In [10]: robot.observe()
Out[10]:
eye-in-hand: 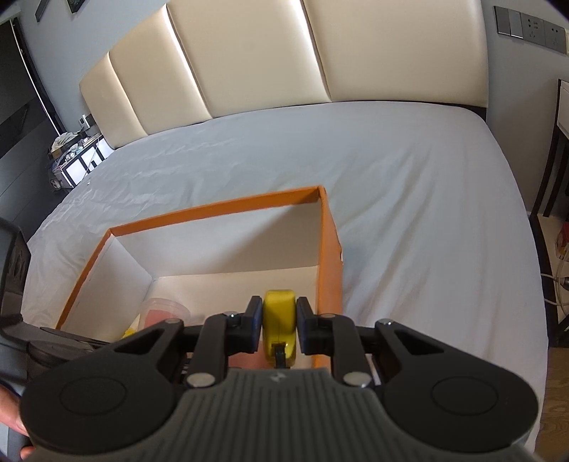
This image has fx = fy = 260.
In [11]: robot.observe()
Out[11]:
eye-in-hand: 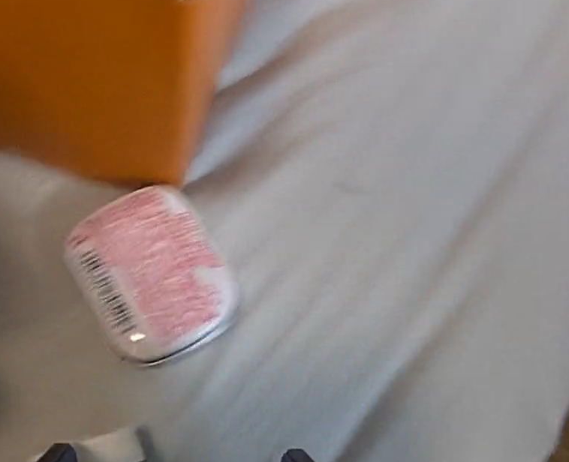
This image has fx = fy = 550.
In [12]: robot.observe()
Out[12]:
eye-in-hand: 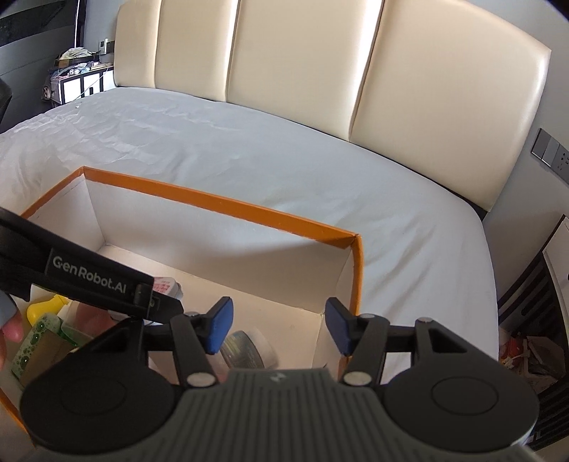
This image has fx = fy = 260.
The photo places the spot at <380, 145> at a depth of 68 centimetres.
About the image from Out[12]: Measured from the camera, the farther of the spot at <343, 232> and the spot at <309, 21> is the spot at <309, 21>.
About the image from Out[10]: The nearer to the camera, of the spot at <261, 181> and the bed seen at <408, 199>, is the bed seen at <408, 199>.
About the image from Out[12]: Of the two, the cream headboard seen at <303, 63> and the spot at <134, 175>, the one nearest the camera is the spot at <134, 175>.
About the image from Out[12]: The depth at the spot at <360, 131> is 69 centimetres.
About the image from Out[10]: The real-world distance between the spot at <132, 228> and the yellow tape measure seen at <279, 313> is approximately 27 centimetres.
